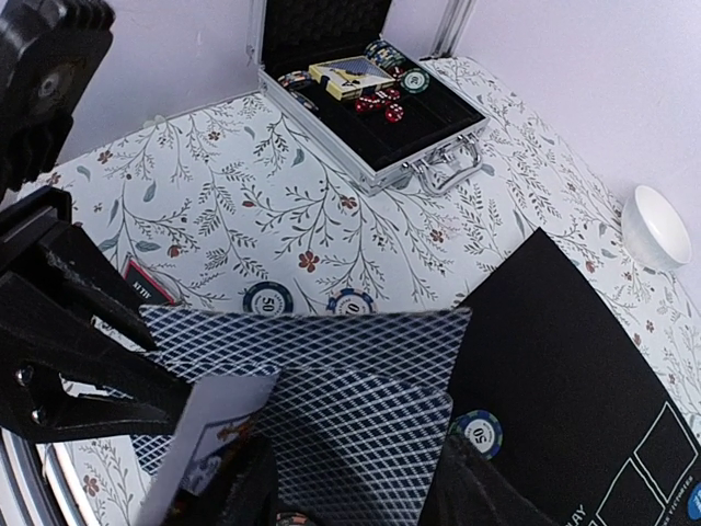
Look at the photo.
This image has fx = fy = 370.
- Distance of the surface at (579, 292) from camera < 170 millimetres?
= no
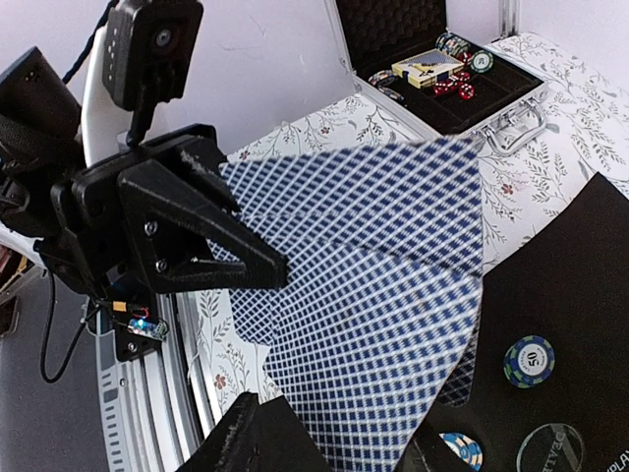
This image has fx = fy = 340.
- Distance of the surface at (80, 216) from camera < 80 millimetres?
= no
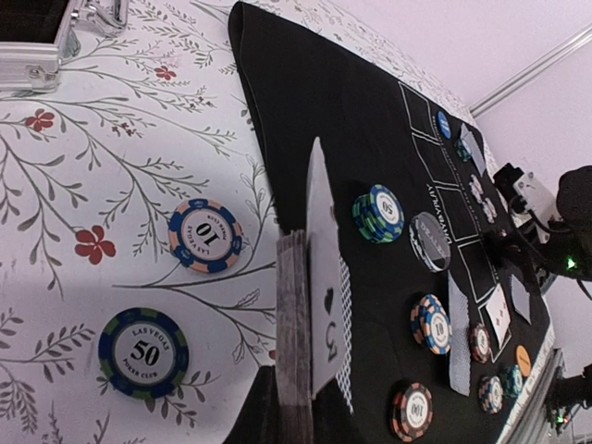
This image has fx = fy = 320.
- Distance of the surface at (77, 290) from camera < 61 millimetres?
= no
